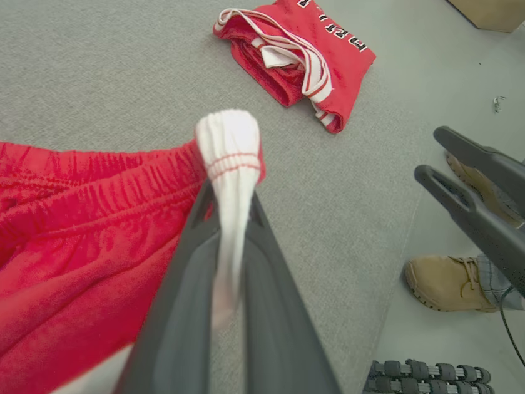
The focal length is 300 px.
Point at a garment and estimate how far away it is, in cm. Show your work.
Pixel: (303, 56)
Edge pixels: (253, 10), (354, 102)
Size in pixels = sqrt((354 - 253)^2 + (102 - 10)^2) = 137 px
Real size: about 15.1 cm
Distance from the camera = focal length * real size / size in pixels = 300 * 15.1 / 137 = 33.1 cm
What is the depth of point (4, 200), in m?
0.195
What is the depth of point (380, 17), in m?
1.419
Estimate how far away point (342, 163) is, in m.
0.301
